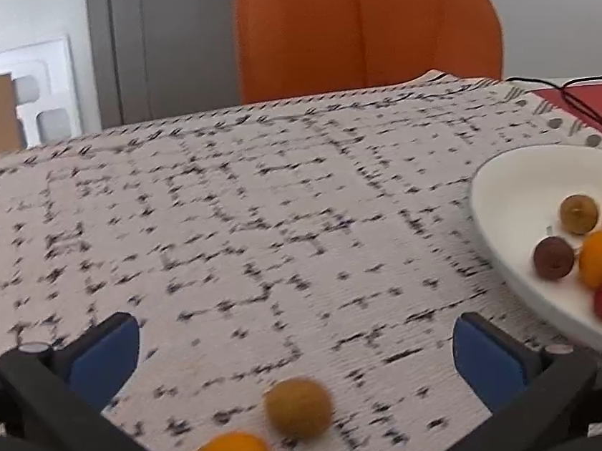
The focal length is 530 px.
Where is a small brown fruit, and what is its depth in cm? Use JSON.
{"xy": [298, 404], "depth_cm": 19.6}
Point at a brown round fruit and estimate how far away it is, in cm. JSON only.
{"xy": [552, 256], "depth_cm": 26.9}
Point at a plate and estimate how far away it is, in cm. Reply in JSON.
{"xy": [520, 188], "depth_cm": 32.6}
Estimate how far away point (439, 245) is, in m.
0.314
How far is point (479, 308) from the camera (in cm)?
26.6
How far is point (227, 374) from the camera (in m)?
0.228
